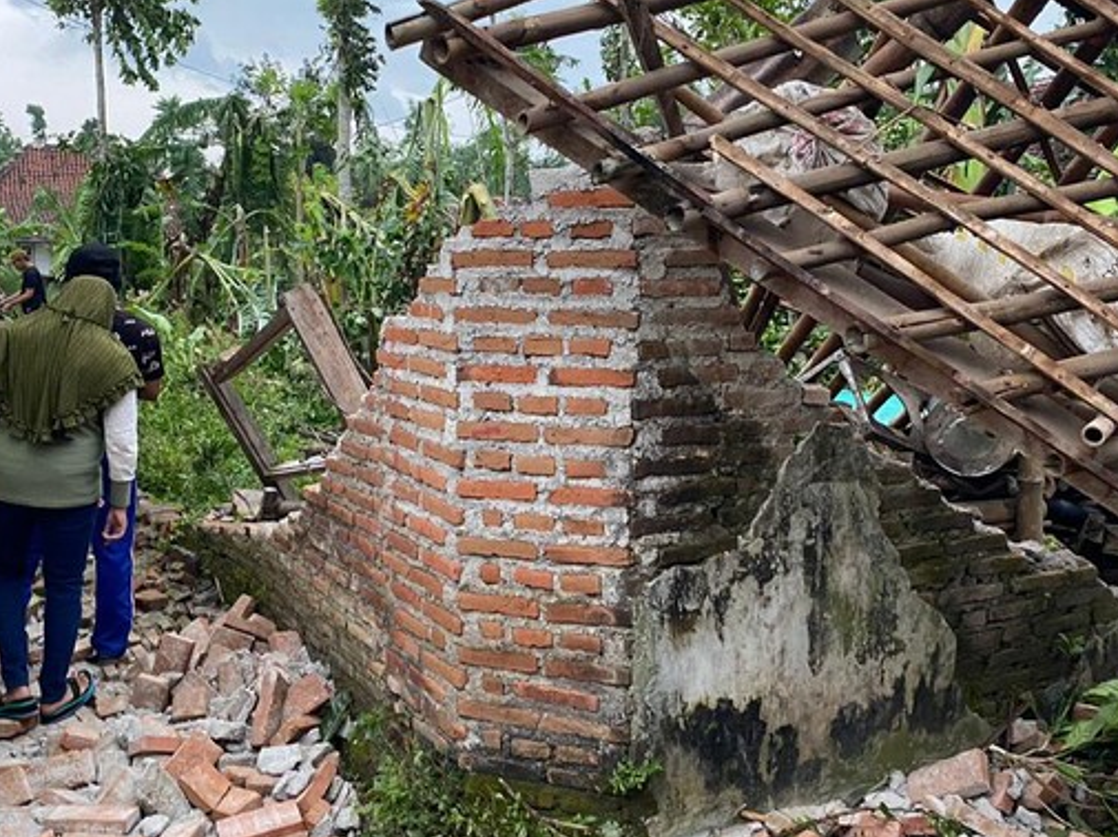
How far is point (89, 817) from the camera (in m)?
3.426
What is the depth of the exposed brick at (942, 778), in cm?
357.2
